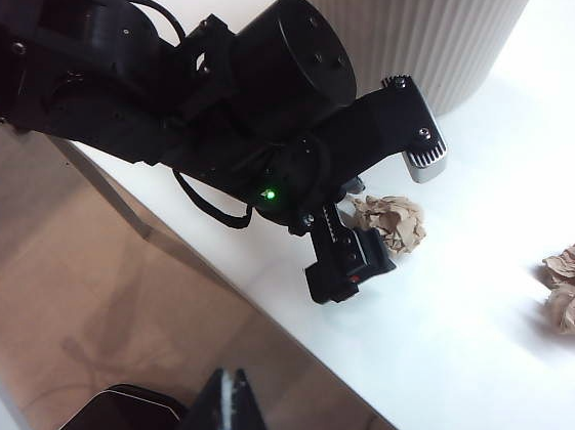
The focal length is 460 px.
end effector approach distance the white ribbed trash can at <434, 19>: 28.3 centimeters
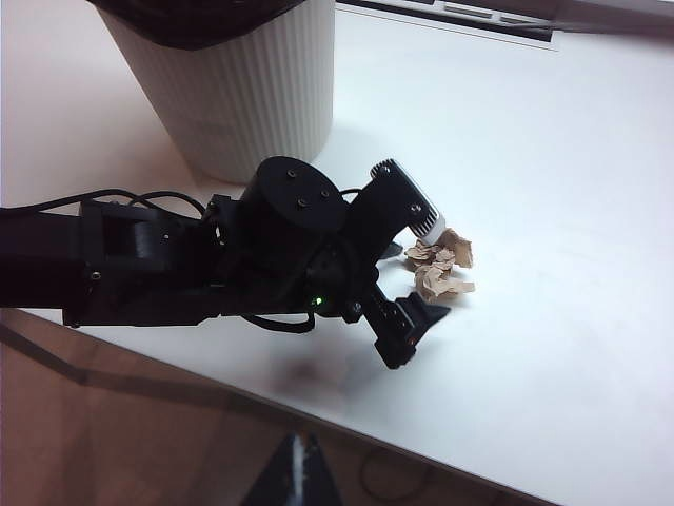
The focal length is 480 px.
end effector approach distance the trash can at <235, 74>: 34.9 centimeters
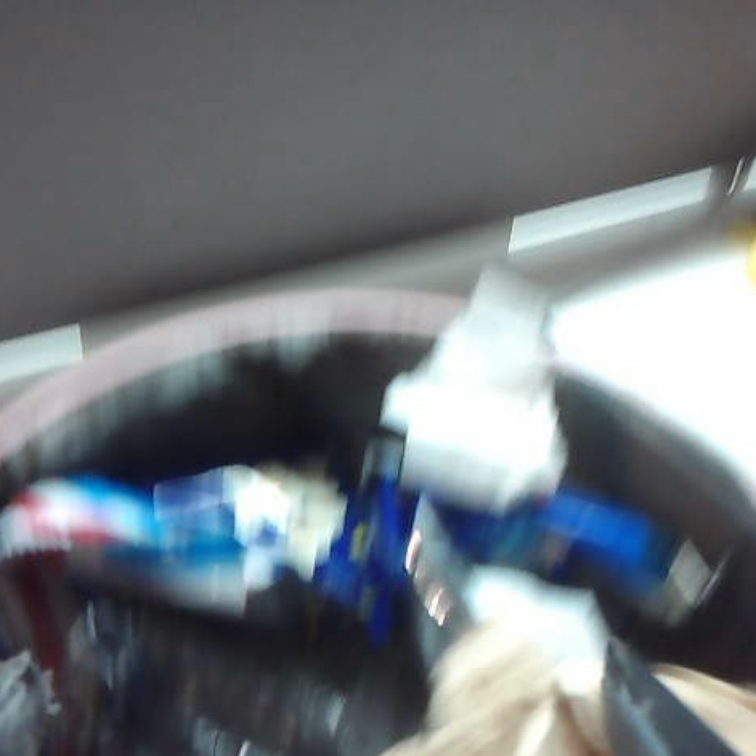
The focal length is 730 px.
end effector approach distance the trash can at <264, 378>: 14.8 centimeters
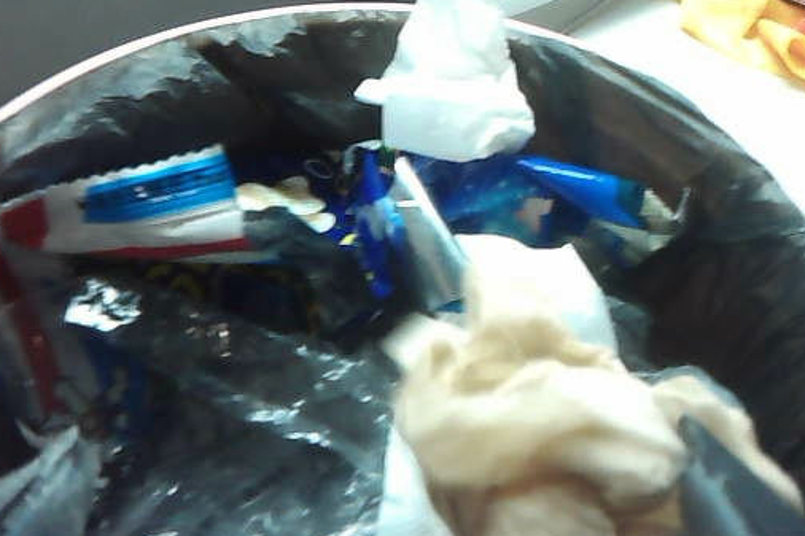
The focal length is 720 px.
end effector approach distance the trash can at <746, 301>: 9.6 centimeters
